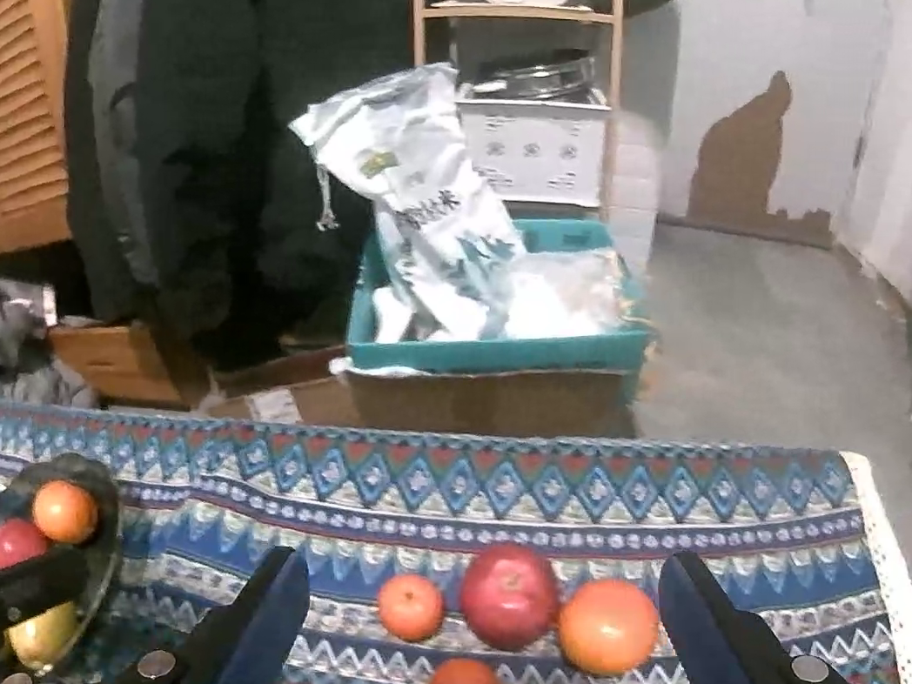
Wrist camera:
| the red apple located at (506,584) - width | 6.3 cm |
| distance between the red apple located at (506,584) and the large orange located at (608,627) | 7.0 cm |
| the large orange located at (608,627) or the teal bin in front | the large orange |
